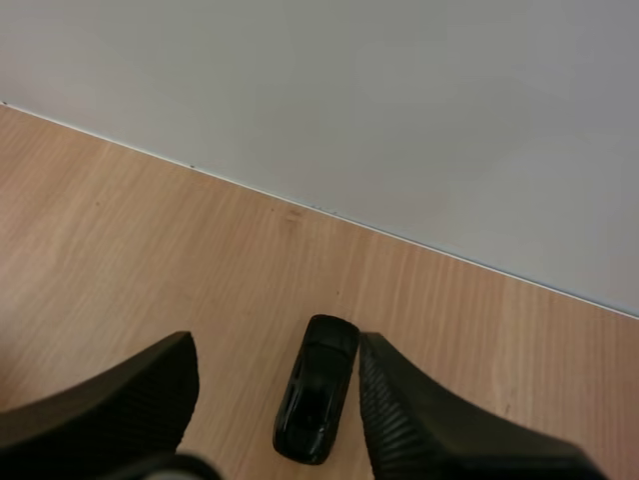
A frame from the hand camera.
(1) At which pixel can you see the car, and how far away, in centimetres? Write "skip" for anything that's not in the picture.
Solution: (318, 401), 17 centimeters
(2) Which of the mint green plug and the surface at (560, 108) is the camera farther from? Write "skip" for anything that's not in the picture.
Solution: skip
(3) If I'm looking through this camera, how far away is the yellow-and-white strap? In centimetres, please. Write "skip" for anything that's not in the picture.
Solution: skip
